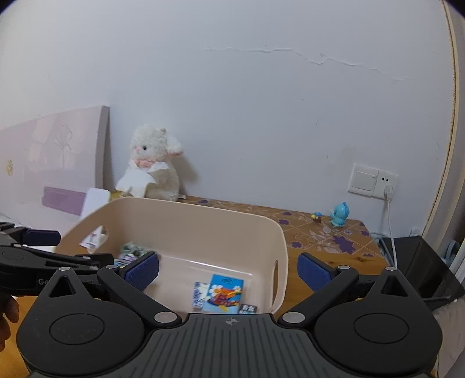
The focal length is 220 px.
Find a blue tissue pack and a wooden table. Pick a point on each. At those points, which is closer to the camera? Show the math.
Blue tissue pack: at (222, 294), depth ~ 29.3 cm
Wooden table: at (328, 244), depth ~ 48.5 cm
Compare the depths: 29.3 < 48.5
Closer to the camera: blue tissue pack
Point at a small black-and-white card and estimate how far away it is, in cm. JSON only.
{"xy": [249, 309], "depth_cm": 29.2}
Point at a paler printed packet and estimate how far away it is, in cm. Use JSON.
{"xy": [199, 294], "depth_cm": 30.0}
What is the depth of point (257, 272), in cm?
36.2
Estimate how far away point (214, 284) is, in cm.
30.3
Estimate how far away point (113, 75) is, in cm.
53.6
